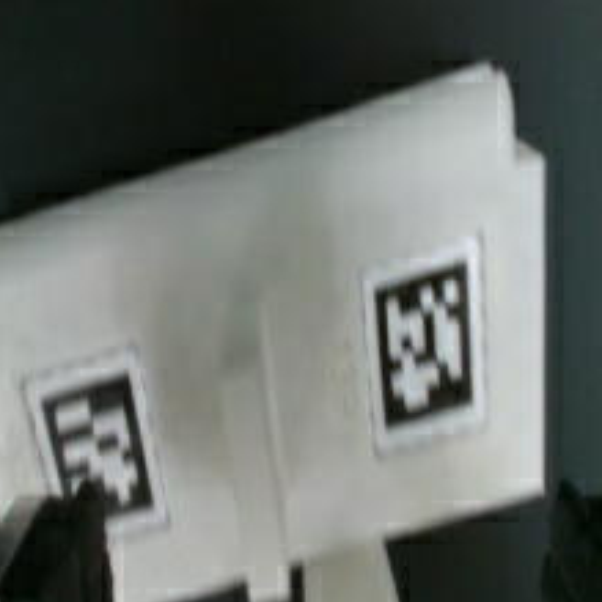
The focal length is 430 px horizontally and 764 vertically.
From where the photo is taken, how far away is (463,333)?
0.302 feet

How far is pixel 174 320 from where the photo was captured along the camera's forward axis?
89 mm

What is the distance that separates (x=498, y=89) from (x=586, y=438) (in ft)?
0.217

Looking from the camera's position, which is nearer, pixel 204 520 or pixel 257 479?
pixel 257 479

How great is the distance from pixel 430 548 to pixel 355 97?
2.86 inches

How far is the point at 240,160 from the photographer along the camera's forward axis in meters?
0.087

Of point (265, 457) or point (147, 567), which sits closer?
point (265, 457)

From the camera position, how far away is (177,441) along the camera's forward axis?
0.310 feet

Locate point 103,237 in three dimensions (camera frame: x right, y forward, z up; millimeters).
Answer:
(-39, 86, 7)

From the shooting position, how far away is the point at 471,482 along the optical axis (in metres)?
0.099

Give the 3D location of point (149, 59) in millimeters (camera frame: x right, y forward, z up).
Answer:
(-33, 95, 30)

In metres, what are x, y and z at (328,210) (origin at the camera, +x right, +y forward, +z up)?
(0.005, 0.086, 0.010)

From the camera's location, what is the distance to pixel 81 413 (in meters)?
0.093

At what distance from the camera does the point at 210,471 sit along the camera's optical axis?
9.6 cm

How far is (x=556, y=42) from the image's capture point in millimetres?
95

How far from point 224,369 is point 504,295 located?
59mm

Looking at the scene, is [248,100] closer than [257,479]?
No

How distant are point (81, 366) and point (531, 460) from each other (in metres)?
0.099

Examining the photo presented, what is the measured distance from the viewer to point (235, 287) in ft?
0.288

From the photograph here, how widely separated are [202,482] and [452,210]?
0.062 metres

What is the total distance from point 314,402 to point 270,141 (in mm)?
32
